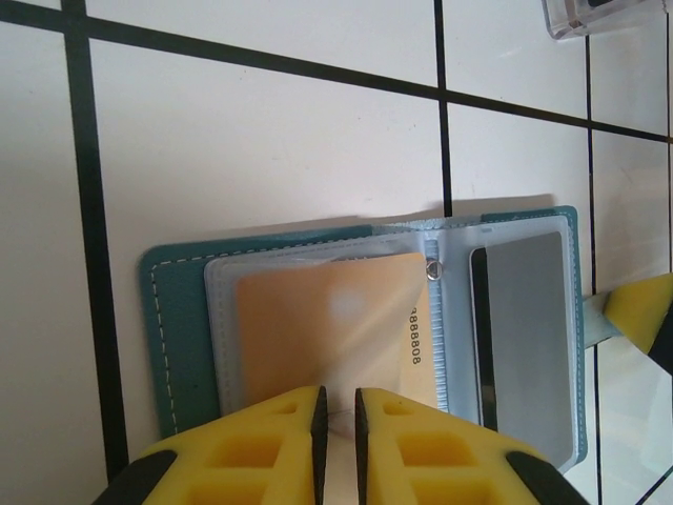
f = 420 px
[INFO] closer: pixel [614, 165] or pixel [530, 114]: Pixel [530, 114].
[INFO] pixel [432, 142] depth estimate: 0.130m.
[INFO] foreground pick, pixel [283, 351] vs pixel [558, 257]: Pixel [283, 351].
